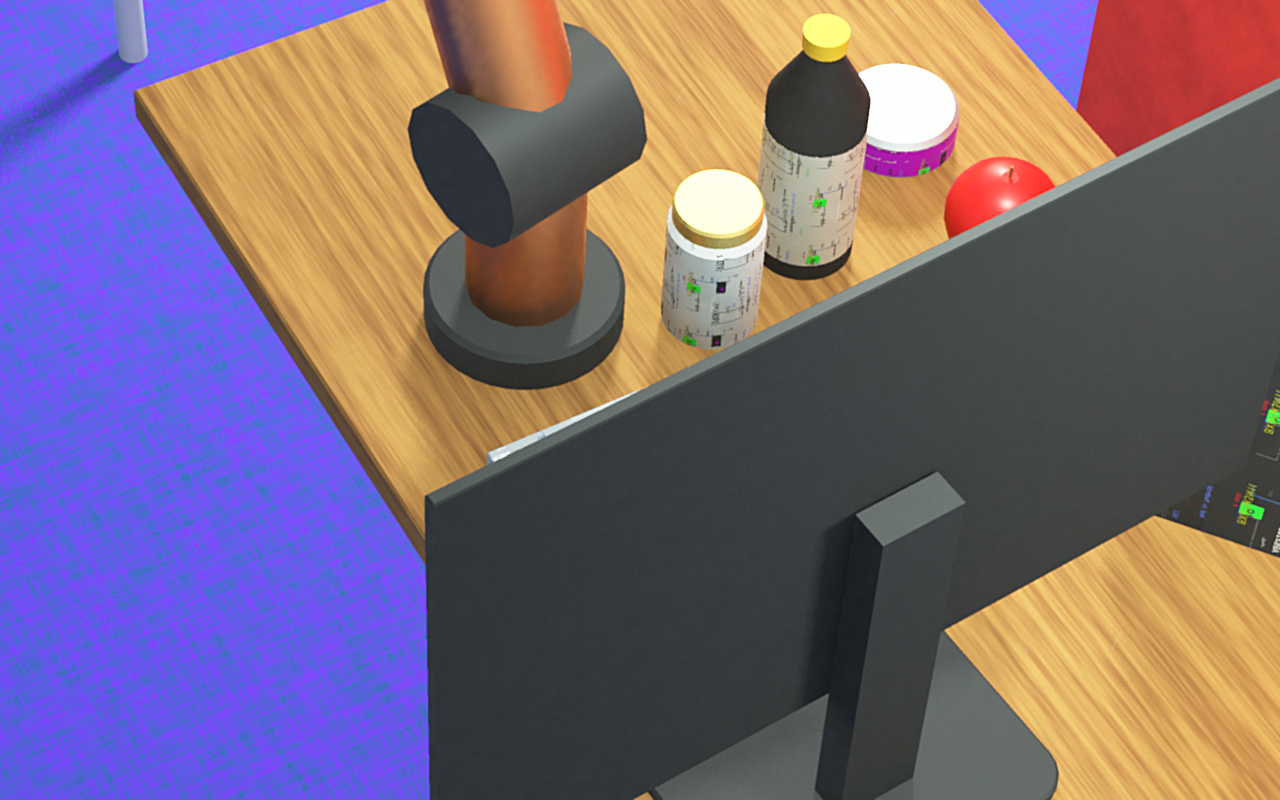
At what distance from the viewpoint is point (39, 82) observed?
10.558ft

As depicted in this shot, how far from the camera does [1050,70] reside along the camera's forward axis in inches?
129.36

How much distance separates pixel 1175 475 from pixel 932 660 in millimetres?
203

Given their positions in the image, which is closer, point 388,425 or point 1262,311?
point 1262,311

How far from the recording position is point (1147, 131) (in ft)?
9.44

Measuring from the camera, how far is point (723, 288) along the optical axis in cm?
213.1

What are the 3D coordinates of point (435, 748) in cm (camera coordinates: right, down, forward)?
(-10.4, 17.7, 166.4)

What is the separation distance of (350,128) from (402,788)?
660mm

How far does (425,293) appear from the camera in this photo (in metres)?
2.16

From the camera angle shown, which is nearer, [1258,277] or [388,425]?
[1258,277]

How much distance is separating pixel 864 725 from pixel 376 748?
94.0 centimetres

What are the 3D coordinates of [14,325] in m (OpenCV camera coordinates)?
(-0.577, -0.069, 3.018)

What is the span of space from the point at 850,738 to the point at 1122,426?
23.7cm

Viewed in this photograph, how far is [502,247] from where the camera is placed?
2.09 metres

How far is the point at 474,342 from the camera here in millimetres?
2135

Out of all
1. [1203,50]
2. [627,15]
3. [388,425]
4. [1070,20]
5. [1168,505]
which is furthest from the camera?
[1070,20]

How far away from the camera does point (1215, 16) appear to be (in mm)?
2713
